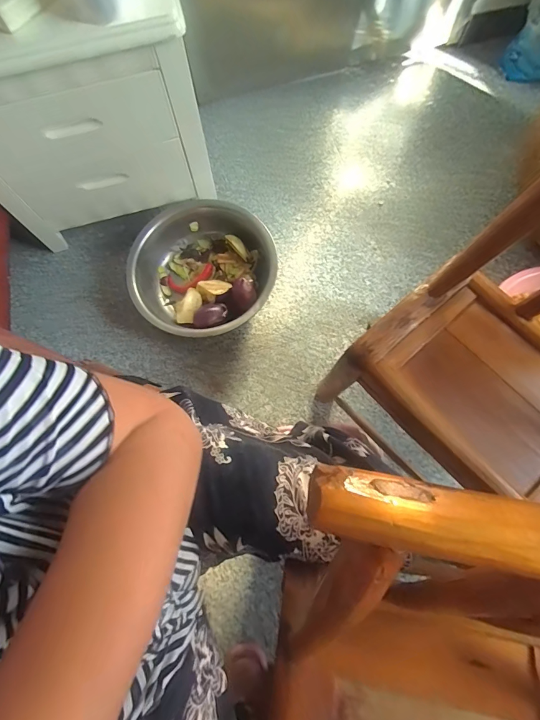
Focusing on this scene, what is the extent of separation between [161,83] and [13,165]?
32.6 cm

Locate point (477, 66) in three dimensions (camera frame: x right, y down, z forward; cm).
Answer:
(67.2, -95.9, 112.4)

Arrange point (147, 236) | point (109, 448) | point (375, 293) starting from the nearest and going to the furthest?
1. point (109, 448)
2. point (147, 236)
3. point (375, 293)

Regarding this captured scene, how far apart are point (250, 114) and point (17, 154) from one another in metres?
0.69

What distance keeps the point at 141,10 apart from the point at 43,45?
150 millimetres

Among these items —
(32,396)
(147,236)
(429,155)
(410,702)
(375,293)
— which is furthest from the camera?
(429,155)

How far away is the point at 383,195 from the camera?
983 millimetres

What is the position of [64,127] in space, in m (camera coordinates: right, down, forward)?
(-0.371, -0.422, 0.596)

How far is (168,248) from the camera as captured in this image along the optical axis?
899mm

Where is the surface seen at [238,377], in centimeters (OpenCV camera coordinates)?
(-7.4, 3.1, 86.9)

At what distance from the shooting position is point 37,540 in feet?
0.67

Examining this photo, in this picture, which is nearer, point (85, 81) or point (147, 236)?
point (85, 81)

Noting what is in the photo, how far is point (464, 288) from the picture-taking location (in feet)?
1.94

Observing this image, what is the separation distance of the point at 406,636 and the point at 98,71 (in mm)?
896

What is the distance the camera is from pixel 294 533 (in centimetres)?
39.7

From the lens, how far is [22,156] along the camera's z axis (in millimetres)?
623

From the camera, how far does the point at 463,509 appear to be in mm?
217

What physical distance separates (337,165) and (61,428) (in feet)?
3.50

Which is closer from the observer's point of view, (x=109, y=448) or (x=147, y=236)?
(x=109, y=448)

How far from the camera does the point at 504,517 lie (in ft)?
0.71

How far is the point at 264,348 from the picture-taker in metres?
0.88

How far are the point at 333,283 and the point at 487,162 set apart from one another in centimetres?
58.4

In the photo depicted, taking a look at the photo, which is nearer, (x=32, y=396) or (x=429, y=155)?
(x=32, y=396)
